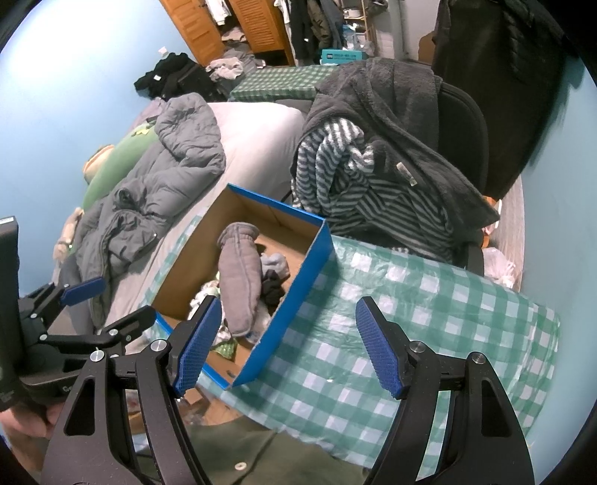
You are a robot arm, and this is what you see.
d(point (x=174, y=61), point (x=200, y=256)) (centimetres) ... 191
further back: point (x=174, y=61) or point (x=200, y=256) ... point (x=174, y=61)
3D dist point (x=187, y=403) to point (x=444, y=142) (centimetres) ... 144
point (x=338, y=123) distance to camera (centimetres) ... 42
viewer distance to point (x=444, y=142) (centimetres) ... 38
closest between point (x=299, y=293) and point (x=384, y=167) ... point (x=299, y=293)
point (x=384, y=167) distance from point (x=338, y=123) (centimetres) ... 13
sensor-to-point (x=187, y=403) distance (centimetres) ... 88
